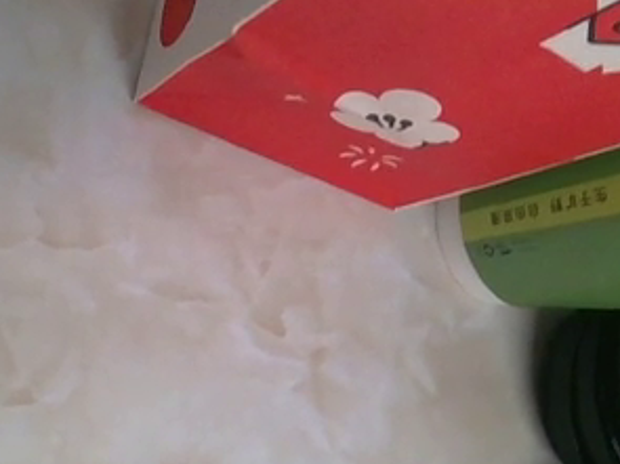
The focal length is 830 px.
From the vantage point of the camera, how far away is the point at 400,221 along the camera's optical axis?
1.028ft

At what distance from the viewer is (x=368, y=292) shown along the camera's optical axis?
0.977 ft

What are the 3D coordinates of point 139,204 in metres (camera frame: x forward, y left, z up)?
(0.247, 0.052, 0.008)

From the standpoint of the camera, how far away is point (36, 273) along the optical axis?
22.4 cm

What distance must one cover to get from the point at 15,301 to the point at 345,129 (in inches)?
4.20

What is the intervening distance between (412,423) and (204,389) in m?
0.09

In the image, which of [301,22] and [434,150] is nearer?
[301,22]

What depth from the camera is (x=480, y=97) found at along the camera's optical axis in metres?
0.22

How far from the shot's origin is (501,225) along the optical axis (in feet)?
0.97

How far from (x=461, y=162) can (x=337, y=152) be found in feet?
0.12

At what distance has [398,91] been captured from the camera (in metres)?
0.22

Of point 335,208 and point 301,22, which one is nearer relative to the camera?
point 301,22

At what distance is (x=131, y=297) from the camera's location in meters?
0.24

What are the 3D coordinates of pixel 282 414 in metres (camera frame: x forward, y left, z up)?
(0.267, 0.009, -0.058)

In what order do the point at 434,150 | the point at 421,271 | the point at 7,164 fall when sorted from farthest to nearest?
the point at 421,271 → the point at 434,150 → the point at 7,164

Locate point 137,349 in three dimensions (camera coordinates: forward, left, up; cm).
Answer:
(23.9, 5.1, -3.4)

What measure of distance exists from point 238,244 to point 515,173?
0.292 ft

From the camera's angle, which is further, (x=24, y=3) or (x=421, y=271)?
(x=421, y=271)

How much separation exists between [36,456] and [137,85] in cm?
11.4

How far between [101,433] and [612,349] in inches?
7.43

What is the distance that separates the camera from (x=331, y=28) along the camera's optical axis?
19.6 centimetres

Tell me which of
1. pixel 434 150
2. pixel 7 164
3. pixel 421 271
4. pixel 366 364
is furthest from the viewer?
pixel 421 271

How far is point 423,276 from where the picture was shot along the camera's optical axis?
1.035ft
